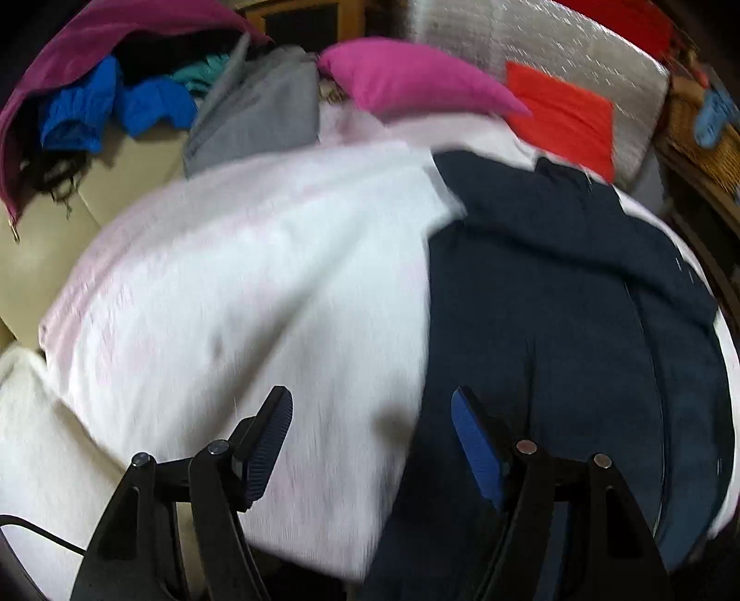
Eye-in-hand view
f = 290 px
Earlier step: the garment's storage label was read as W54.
Identify the one closer to the camera: the red pillow at (560,116) or the spot at pixel (314,261).
Answer:
spot at pixel (314,261)
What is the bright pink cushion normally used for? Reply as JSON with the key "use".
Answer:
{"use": "resting or supporting the head or back"}
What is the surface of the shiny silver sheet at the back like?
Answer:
Crinkled and reflective
Is the white-pink blanket at (241,278) farther from the camera than the spot at pixel (360,428)? Yes or no?
Answer:
yes
Am I right that the navy jacket at (555,296) is closer to the camera than the pink pillow at (416,79), or not? Yes or no?
Answer:
yes
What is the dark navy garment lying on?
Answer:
It is lying on a white cloth with pinkish areas.
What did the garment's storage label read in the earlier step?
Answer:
W54
